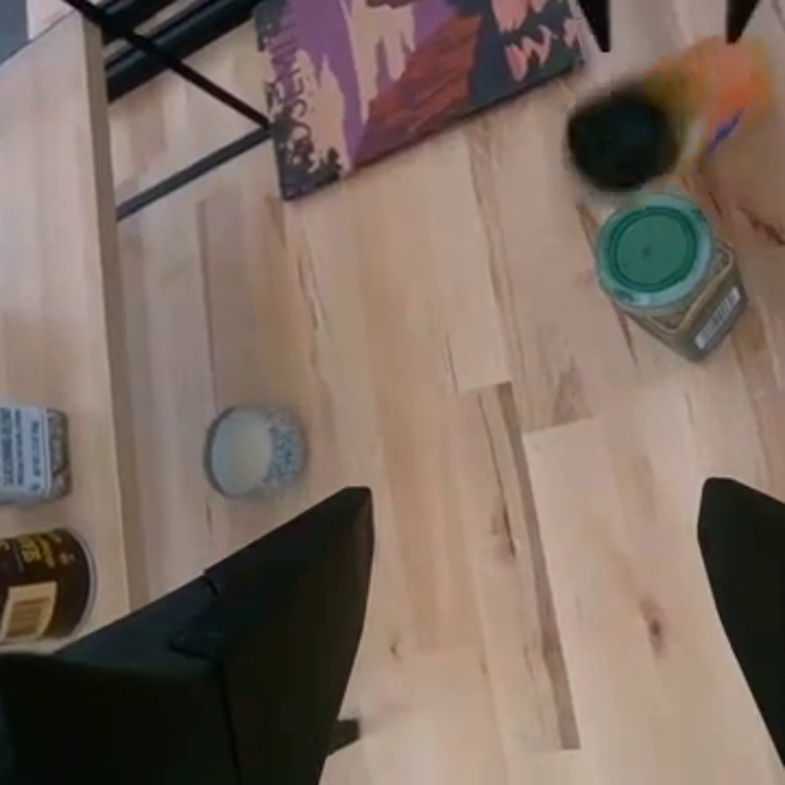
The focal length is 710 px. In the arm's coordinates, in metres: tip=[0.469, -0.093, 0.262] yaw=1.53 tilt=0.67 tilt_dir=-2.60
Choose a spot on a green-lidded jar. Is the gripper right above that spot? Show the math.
Green-lidded jar: pixel (668, 264)
Going straight down, the gripper lands at: (717, 535)
Gap right in the picture: about 0.001 m
Gap up in the picture: about 0.096 m
Picture right, in the arm's axes = (cos(yaw), sin(yaw)) = (cos(1.53), sin(1.53)) = (0.041, 0.999)
Picture up, in the arm's axes = (-sin(yaw), cos(yaw)) = (-0.999, 0.041)
Move = gap right * picture right + gap up * picture up = 0.001 * (0.041, 0.999) + 0.096 * (-0.999, 0.041) = (-0.096, 0.005) m
Goal = tip + move = (0.469, -0.093) + (-0.096, 0.005) = (0.373, -0.088) m
Distance to move = sqrt((-0.096)^2 + 0.005^2) = 0.096 m
Lined up (within 0.02 m)? 0.096 >= 0.02, so no
